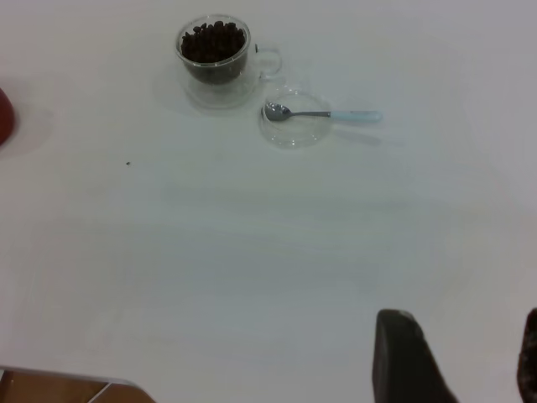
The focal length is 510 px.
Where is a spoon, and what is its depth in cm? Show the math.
Position in the image: (277, 112)
Opposite edges: (264, 111), (379, 120)
Size in pixels = sqrt((379 - 264)^2 + (120 - 111)^2) = 115 px
Actual size ≈ 13.5 cm
Depth = focal length * actual size / size in pixels = 510 * 13.5 / 115 = 59.9 cm
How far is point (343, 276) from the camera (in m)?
0.498
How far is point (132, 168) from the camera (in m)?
0.581
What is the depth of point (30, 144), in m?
0.607
